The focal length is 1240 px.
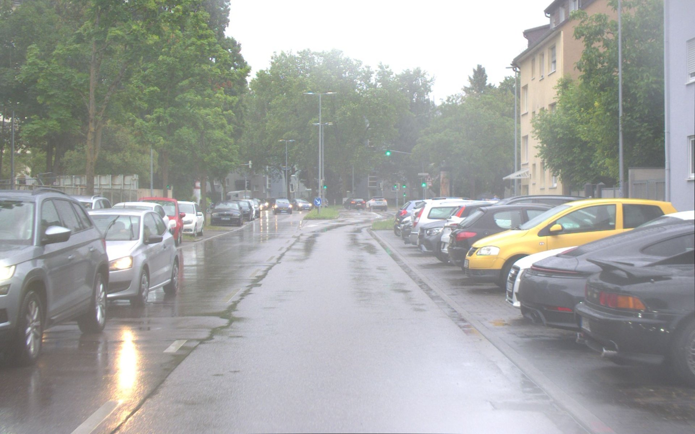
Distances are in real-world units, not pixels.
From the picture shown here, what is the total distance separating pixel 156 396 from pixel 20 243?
2.90 meters

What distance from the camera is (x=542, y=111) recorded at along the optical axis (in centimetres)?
6346

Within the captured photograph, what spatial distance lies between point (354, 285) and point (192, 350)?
30.5ft

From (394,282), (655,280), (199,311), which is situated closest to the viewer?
(655,280)

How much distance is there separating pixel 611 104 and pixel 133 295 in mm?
28688

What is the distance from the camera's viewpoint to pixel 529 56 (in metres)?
65.4

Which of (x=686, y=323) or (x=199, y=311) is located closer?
(x=686, y=323)

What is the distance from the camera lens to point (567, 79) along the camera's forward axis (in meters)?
56.4

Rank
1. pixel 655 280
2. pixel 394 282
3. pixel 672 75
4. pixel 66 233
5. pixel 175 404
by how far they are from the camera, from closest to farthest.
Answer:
pixel 175 404, pixel 655 280, pixel 66 233, pixel 394 282, pixel 672 75

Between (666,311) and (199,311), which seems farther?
(199,311)

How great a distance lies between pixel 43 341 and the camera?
457 inches

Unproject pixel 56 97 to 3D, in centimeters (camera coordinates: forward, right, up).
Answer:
(3227, -752, 298)

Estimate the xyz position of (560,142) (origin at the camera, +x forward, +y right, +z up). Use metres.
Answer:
(52.27, 9.07, 2.95)

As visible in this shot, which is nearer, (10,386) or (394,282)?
(10,386)

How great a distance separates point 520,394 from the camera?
9.90 metres

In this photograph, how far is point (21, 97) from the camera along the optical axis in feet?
117

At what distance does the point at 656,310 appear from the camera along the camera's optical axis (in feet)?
32.2

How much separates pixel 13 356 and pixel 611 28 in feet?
120

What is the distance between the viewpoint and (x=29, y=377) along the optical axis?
1103 centimetres

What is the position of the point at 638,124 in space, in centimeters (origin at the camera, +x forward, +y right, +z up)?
(4246, 1005, 301)

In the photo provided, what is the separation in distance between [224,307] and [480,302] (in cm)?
386

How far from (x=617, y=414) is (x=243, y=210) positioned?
60660 millimetres

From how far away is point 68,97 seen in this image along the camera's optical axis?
32416 mm
